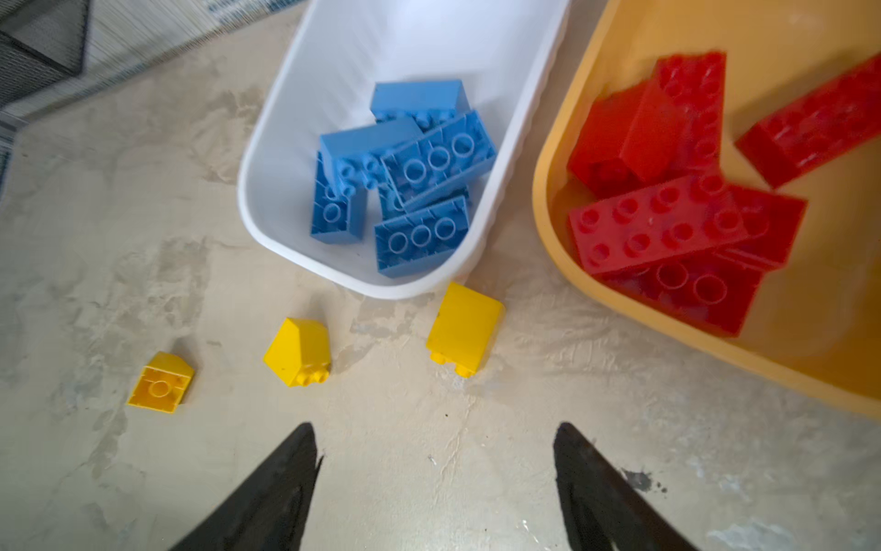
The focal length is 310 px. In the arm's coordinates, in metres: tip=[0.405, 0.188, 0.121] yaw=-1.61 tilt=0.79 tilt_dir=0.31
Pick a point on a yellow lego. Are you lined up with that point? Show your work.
Yellow lego: at (469, 314)
Going straight down, the gripper lands at: (486, 405)
Error right in the image ≈ -0.001 m
Error up in the image ≈ 0.047 m
Image right, in the arm's axes = (cos(yaw), sin(yaw)) = (cos(-1.61), sin(-1.61)) = (-0.039, -0.999)
Image up, in the arm's axes = (-sin(yaw), cos(yaw)) = (0.999, -0.039)
Move = error right × image right + error up × image up = -0.001 × (-0.039, -0.999) + 0.047 × (0.999, -0.039) = (0.047, -0.001) m
Goal = tip + move = (0.405, 0.188) + (0.047, -0.001) = (0.452, 0.187) m
Length of the move = √(0.047² + (-0.001)²) = 0.047 m
Lined up (within 0.02 m)? 0.047 ≥ 0.02, so no
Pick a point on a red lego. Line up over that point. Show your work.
Red lego: at (631, 131)
Going straight down, the gripper lands at: (486, 405)
Error right in the image ≈ 0.081 m
Error up in the image ≈ 0.117 m
Image right, in the arm's axes = (cos(yaw), sin(yaw)) = (cos(-1.61), sin(-1.61)) = (-0.039, -0.999)
Image up, in the arm's axes = (-sin(yaw), cos(yaw)) = (0.999, -0.039)
Move = error right × image right + error up × image up = 0.081 × (-0.039, -0.999) + 0.117 × (0.999, -0.039) = (0.114, -0.085) m
Goal = tip + move = (0.405, 0.188) + (0.114, -0.085) = (0.519, 0.103) m
Length of the move = √(0.114² + (-0.085)²) = 0.142 m
Lined up already (within 0.02 m)? 0.142 ≥ 0.02, so no
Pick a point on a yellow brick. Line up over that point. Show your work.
Yellow brick: at (166, 375)
Going straight down, the gripper lands at: (486, 405)
Error right in the image ≈ -0.254 m
Error up in the image ≈ 0.014 m
Image right, in the arm's axes = (cos(yaw), sin(yaw)) = (cos(-1.61), sin(-1.61)) = (-0.039, -0.999)
Image up, in the arm's axes = (-sin(yaw), cos(yaw)) = (0.999, -0.039)
Move = error right × image right + error up × image up = -0.254 × (-0.039, -0.999) + 0.014 × (0.999, -0.039) = (0.024, 0.253) m
Goal = tip + move = (0.405, 0.188) + (0.024, 0.253) = (0.429, 0.441) m
Length of the move = √(0.024² + 0.253²) = 0.254 m
Lined up already (within 0.02 m)? 0.254 ≥ 0.02, so no
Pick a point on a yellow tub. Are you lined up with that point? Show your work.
Yellow tub: at (775, 47)
Going straight down, the gripper lands at: (486, 405)
Error right in the image ≈ 0.174 m
Error up in the image ≈ 0.184 m
Image right, in the arm's axes = (cos(yaw), sin(yaw)) = (cos(-1.61), sin(-1.61)) = (-0.039, -0.999)
Image up, in the arm's axes = (-sin(yaw), cos(yaw)) = (0.999, -0.039)
Move = error right × image right + error up × image up = 0.174 × (-0.039, -0.999) + 0.184 × (0.999, -0.039) = (0.177, -0.181) m
Goal = tip + move = (0.405, 0.188) + (0.177, -0.181) = (0.582, 0.007) m
Length of the move = √(0.177² + (-0.181)²) = 0.253 m
Lined up (within 0.02 m)? 0.253 ≥ 0.02, so no
